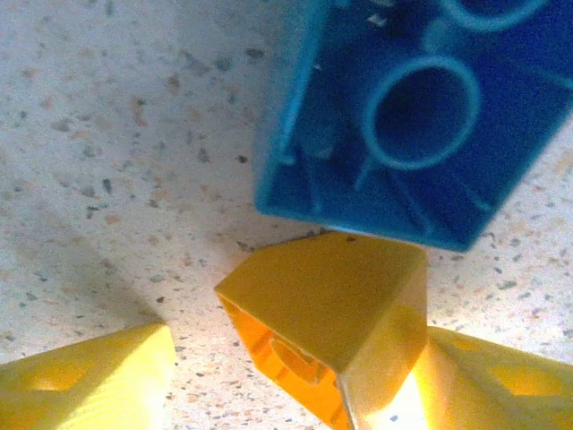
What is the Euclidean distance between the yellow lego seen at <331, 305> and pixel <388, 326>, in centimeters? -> The distance is about 1.1cm.
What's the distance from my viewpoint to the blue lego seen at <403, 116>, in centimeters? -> Maybe 4.7cm.
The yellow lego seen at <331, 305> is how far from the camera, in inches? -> Approximately 2.6in.
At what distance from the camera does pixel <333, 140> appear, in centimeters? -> Roughly 6.2cm from the viewpoint.
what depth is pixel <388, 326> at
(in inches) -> Close to 2.5in.
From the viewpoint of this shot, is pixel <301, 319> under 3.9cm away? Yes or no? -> no
